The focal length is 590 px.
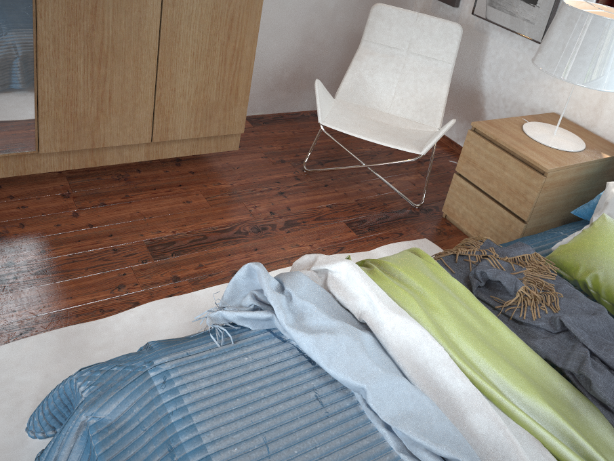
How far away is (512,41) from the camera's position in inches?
119

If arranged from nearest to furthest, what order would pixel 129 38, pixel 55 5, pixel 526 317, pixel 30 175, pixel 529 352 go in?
pixel 529 352 → pixel 526 317 → pixel 55 5 → pixel 129 38 → pixel 30 175

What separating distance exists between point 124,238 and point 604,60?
2.00 meters

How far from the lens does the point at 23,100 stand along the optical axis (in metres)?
2.15

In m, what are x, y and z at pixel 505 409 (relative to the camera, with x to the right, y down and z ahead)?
(0.47, 0.42, 1.48)

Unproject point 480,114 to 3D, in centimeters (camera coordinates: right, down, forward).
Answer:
(100, -66, 332)

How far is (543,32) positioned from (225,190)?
179cm

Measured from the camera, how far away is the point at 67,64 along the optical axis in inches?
84.0

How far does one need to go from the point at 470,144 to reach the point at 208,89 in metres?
1.19

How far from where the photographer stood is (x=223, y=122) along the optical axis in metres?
2.64

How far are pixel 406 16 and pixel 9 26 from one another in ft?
6.27

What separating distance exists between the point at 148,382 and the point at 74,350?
1.63ft

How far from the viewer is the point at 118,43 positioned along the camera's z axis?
2.18 m

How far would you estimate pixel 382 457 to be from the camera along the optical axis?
4.63ft

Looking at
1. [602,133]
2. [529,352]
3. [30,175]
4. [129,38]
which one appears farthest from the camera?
[602,133]

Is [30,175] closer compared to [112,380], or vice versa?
[112,380]

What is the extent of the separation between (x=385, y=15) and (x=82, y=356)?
7.19 ft

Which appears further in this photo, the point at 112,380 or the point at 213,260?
the point at 213,260

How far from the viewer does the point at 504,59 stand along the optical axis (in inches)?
122

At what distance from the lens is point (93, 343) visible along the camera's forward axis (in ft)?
6.20

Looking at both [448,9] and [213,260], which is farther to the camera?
[448,9]

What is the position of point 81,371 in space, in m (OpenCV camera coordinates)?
(-0.56, 0.34, 1.56)

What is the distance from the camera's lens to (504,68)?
10.2ft
